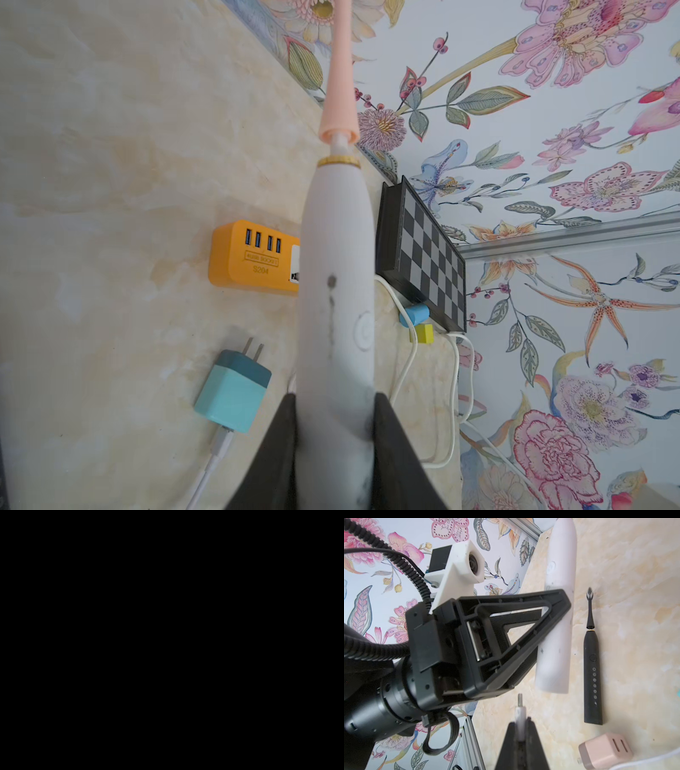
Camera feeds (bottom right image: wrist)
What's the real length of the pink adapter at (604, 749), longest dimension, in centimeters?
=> 5.8
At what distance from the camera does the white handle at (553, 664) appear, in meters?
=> 0.109
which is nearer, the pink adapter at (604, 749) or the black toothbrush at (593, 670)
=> pink adapter
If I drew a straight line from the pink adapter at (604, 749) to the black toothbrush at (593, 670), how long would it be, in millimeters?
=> 96
